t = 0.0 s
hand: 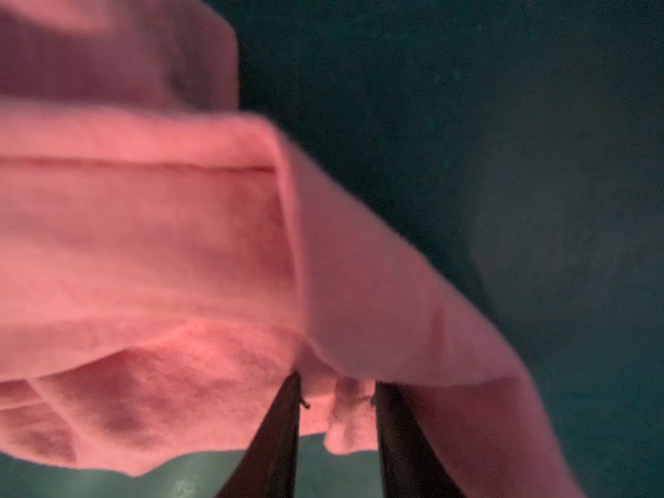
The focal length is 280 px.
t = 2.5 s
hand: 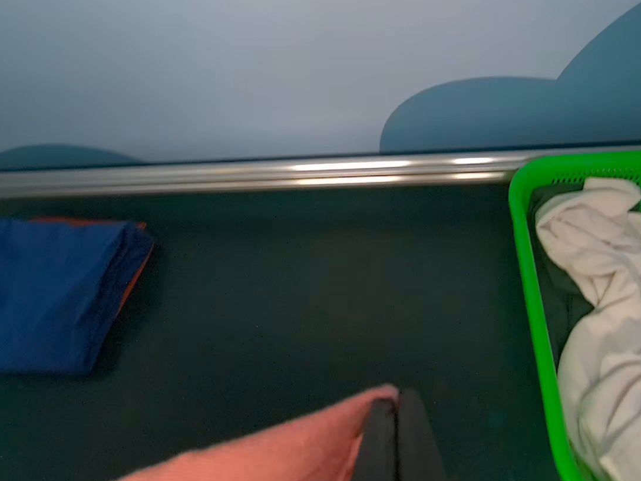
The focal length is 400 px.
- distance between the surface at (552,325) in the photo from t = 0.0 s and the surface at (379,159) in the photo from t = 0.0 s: 7.1 cm
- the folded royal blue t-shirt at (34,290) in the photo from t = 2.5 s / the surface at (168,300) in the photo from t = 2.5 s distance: 19.4 cm
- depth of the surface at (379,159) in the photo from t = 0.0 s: 7.0 cm
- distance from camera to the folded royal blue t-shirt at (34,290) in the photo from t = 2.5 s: 67.0 cm
